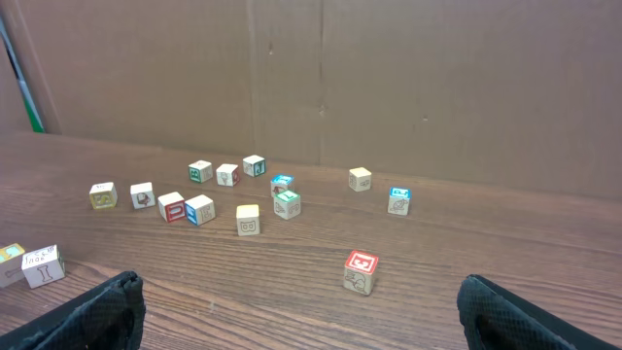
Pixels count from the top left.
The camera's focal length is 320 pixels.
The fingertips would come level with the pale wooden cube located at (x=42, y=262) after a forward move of 0.194 m.
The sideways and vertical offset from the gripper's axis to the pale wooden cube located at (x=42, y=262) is 0.290 m left and 0.157 m down.
